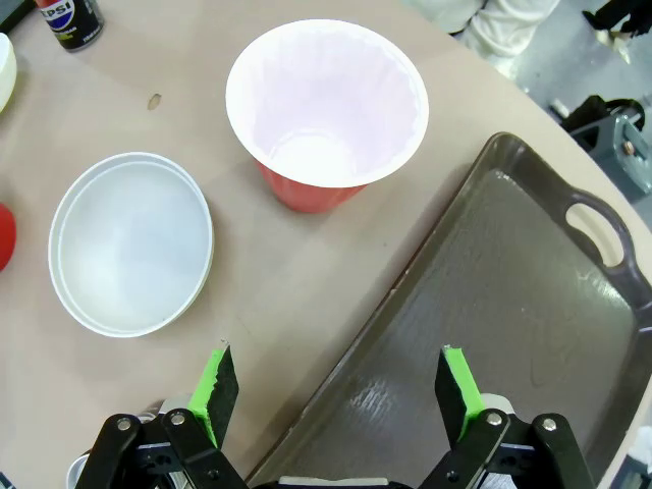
Q1. please estimate depth for the grey bowl seen at (133, 246)
A1. approximately 9.5 inches

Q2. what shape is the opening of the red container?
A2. round

Q3. Given 20 inches, is the surface at (270, 133) nearer the camera than that? Write 1 for yes and 0 for no.
A3. 1

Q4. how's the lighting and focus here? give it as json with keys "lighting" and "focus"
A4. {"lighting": "bright", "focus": "mostly clear"}

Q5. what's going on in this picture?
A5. a gripper with green-edged fingers is over a beige table holding a dark tray, a red container with a white inside, a round white dish and part of a pepsi can.

Q6. Which is more close to camera, the surface at (427, 76) or the surface at (421, 329)?
A6. the surface at (421, 329)

